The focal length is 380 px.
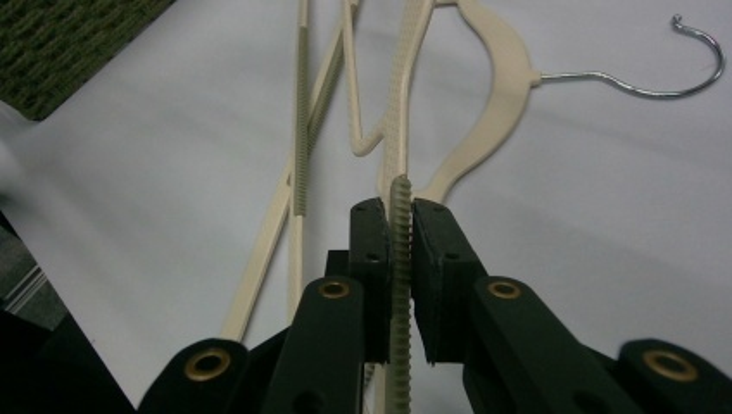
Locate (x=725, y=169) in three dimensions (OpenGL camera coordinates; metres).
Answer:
(0.143, 0.015, -0.148)

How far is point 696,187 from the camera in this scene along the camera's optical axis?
148 mm

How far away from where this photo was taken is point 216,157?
237 mm

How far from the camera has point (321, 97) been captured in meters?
0.23

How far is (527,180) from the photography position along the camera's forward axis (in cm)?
17.0

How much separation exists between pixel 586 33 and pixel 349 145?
0.464 feet

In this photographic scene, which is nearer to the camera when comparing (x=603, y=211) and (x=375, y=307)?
(x=375, y=307)

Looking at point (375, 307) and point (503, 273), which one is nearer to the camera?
point (375, 307)

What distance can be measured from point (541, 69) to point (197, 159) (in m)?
0.21

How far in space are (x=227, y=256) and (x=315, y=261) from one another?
0.05m

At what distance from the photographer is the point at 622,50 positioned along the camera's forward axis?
0.19 metres

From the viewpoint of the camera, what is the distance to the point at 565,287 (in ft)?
0.47

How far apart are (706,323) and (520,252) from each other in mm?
62

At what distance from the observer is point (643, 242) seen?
0.471ft

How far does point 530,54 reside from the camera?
205mm

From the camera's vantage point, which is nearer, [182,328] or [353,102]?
[182,328]

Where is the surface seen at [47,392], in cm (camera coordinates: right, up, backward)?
(-25.5, -15.0, -30.0)
